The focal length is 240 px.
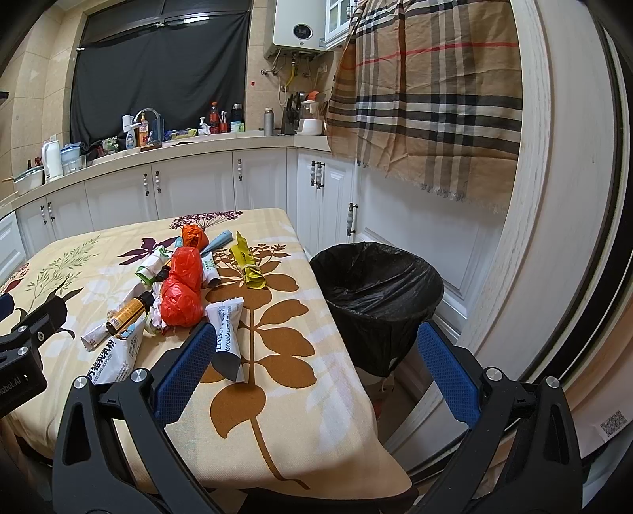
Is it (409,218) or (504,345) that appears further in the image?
(409,218)

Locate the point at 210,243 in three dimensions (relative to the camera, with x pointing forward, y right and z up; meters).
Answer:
(0.367, -0.172, 0.019)

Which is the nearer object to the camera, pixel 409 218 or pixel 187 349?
pixel 187 349

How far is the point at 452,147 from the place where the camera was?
1.221ft

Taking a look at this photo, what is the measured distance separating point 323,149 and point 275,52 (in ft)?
3.44

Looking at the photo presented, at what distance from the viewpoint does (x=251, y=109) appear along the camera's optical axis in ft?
4.87

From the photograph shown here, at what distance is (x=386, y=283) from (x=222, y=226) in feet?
1.24

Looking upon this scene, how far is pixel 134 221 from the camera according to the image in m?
1.02

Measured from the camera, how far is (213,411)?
144 mm

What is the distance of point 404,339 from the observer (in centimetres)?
37.8

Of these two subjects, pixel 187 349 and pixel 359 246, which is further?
pixel 359 246

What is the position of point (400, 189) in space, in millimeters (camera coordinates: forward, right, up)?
(605, 218, 173)

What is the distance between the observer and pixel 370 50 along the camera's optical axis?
0.48 metres

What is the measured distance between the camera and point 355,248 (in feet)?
1.89

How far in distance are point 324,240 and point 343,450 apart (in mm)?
1005

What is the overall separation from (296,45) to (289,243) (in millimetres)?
1501

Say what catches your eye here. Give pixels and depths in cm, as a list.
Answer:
- white tube [227,336]: 17.1 cm
- bin [376,292]: 54.6 cm

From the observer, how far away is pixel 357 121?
618mm
